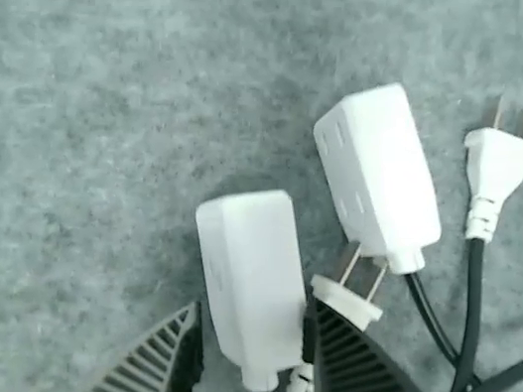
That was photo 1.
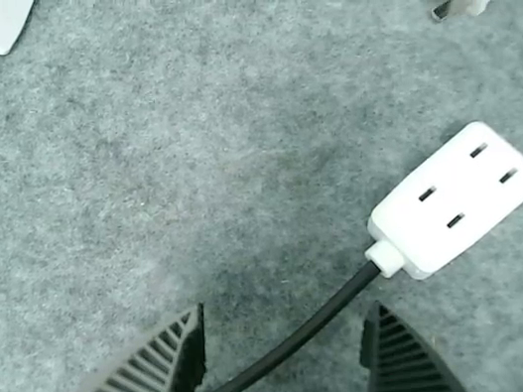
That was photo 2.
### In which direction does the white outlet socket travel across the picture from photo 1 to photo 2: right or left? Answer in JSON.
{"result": "right"}

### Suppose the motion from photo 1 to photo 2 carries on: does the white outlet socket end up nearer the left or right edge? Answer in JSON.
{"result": "right"}

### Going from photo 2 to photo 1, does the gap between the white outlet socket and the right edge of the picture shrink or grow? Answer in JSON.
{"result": "grow"}

